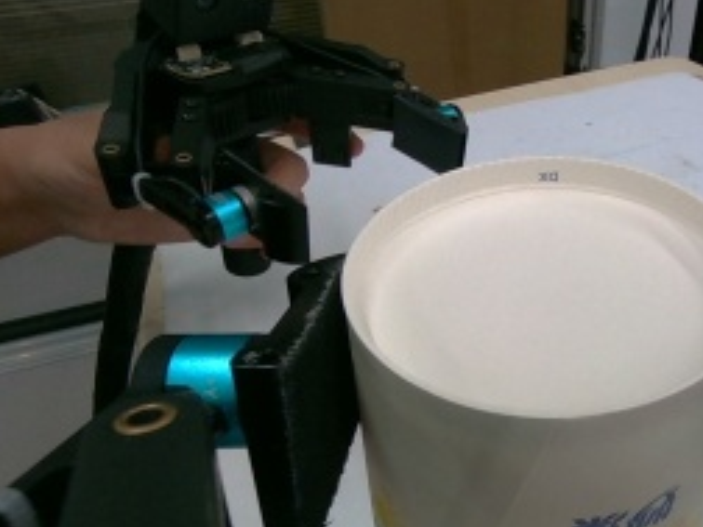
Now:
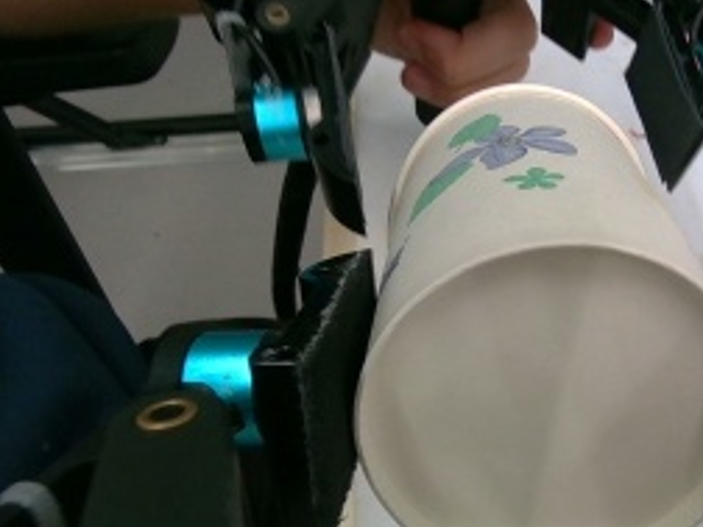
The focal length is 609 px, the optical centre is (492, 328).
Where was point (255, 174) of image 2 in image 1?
[77, 371]
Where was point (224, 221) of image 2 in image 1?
[45, 429]
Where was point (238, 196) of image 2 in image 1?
[59, 399]
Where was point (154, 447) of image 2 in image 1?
on the gripper
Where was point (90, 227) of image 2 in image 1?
out of view
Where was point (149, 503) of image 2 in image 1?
on the gripper
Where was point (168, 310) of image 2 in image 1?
out of view
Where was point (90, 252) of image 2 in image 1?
out of view
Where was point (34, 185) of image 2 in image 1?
out of view
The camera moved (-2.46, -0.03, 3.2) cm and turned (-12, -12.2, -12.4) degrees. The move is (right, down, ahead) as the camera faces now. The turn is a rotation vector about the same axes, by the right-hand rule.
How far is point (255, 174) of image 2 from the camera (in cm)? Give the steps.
Match in image 1: (77, 371)
Lens distortion: small
Corrected for the turn = (77, 371) rotated by (12, 12.2, 12.4) degrees = (252, 176)
Shift in x = 252 - 255 = -3 px, too small to triangulate
Depth ≈ 137.0 cm
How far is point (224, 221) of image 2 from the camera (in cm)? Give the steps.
Match in image 1: (45, 429)
Lens distortion: small
Corrected for the turn = (45, 429) rotated by (12, 12.2, 12.4) degrees = (222, 223)
Shift in x = 222 - 224 = -2 px, too small to triangulate
Depth ≈ 127.3 cm
